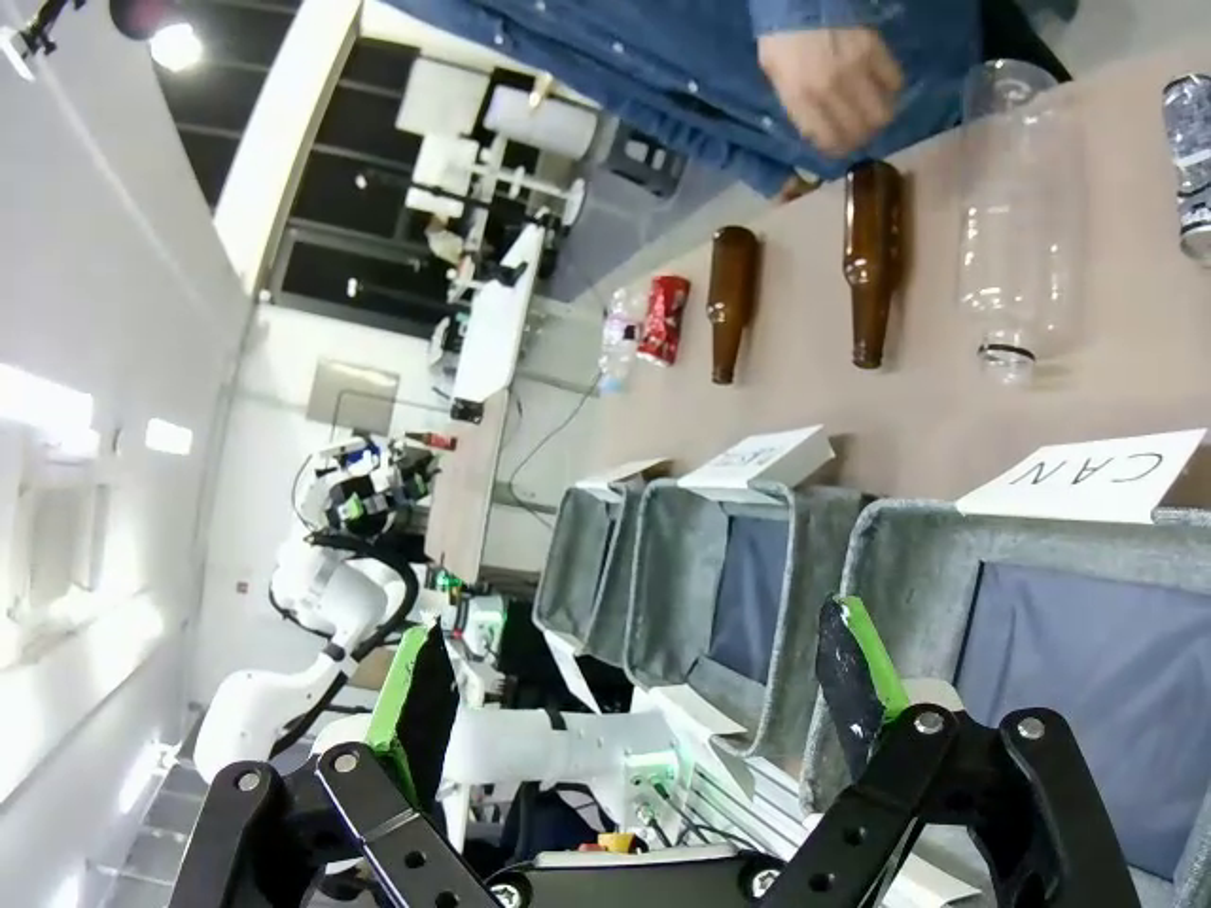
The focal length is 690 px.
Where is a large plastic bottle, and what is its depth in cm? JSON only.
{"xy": [612, 379], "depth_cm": 118.0}
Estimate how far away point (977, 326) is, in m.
0.45
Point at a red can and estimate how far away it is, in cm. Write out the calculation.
Location: (670, 292)
Edges: (656, 361), (671, 277)
Apparent size = √((671 - 656)² + (361 - 277)²) = 85 px
Physical size ≈ 11.9 cm
Depth = focal length · physical size / apparent size = 690 · 11.9 / 85 = 96.6 cm
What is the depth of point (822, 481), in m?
0.60
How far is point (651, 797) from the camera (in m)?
0.88
